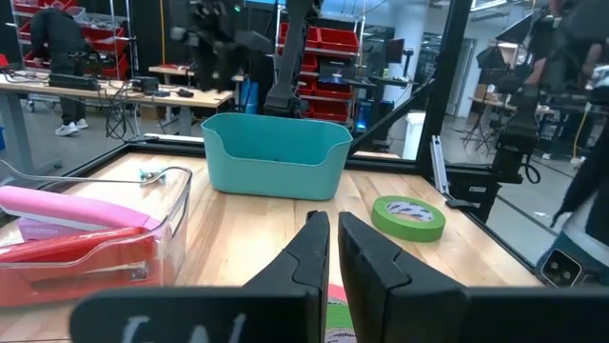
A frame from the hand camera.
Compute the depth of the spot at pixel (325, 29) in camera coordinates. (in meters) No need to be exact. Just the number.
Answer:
3.91
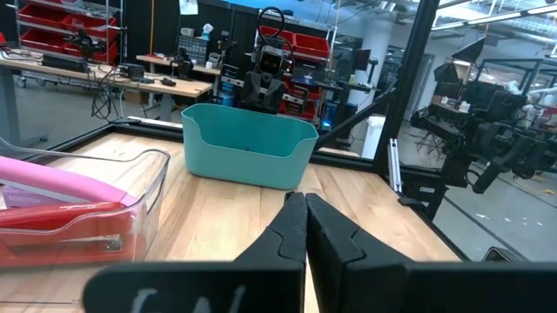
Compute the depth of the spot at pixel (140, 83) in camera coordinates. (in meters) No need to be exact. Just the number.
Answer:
1.93
